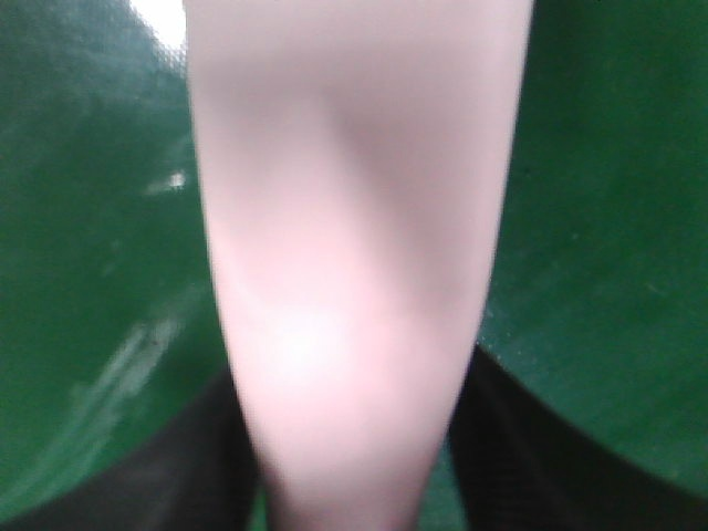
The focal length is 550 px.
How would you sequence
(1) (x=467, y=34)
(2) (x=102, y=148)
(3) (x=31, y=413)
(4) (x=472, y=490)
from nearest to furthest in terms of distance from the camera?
(1) (x=467, y=34)
(4) (x=472, y=490)
(2) (x=102, y=148)
(3) (x=31, y=413)

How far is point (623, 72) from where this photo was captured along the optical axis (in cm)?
12.4

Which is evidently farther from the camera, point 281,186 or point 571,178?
point 571,178

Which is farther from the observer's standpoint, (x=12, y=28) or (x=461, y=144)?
(x=12, y=28)

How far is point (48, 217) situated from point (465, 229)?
4.28 inches

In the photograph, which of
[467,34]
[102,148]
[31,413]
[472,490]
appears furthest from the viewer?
[31,413]

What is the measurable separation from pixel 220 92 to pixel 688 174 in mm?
116

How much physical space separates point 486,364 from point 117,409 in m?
0.112

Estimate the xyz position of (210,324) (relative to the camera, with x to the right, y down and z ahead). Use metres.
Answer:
(-0.039, 0.021, 0.149)

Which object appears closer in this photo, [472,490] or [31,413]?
[472,490]

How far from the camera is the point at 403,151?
0.071 metres

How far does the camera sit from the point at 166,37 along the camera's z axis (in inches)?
4.70

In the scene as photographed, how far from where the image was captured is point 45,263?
141mm

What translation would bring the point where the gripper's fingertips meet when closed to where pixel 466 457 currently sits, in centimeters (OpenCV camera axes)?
(2.1, 1.1, -1.4)

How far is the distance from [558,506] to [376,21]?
6.1 cm

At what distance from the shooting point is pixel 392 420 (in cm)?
8.4

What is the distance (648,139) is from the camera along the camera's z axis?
0.130m

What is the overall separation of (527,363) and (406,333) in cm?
8.6

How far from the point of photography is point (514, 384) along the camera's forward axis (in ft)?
0.322

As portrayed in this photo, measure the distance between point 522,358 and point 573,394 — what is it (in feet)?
0.067

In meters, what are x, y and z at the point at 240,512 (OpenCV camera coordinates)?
(-0.020, 0.047, 0.097)

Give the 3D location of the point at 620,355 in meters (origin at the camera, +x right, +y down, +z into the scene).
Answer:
(0.073, 0.030, 0.153)

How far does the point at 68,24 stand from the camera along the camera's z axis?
0.387 ft

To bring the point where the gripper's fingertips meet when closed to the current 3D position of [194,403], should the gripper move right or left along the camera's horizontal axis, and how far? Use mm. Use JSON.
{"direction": "left", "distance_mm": 27}

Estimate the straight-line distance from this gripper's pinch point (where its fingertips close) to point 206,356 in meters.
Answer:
0.053

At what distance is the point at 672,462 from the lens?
0.169m

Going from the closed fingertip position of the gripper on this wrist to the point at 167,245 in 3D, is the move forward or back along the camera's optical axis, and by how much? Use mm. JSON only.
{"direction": "forward", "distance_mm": 19}
